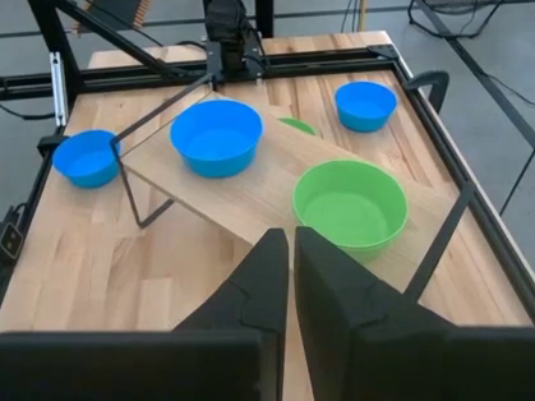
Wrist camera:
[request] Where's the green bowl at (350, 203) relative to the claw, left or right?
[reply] Right
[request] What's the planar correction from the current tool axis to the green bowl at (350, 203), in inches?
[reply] 4.0 inches to the right, 5.6 inches down
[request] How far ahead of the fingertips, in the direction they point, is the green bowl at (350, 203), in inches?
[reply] 13.3 inches
